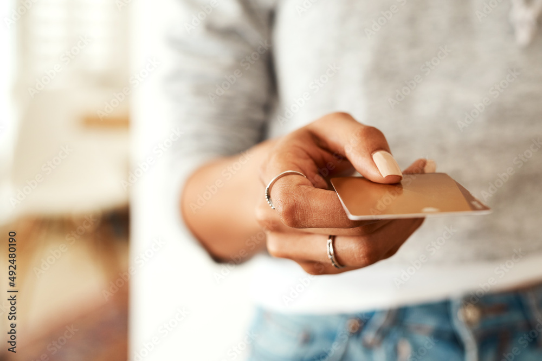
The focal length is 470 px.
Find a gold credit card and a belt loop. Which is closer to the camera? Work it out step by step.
Gold credit card: pixel (406, 197), depth ≈ 22.2 cm
Belt loop: pixel (378, 327), depth ≈ 39.9 cm
Depths: 22.2 < 39.9
Answer: gold credit card
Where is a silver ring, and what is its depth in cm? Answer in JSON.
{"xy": [276, 179], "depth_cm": 24.1}
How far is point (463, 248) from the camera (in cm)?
38.8
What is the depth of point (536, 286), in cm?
39.5
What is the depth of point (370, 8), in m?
0.379
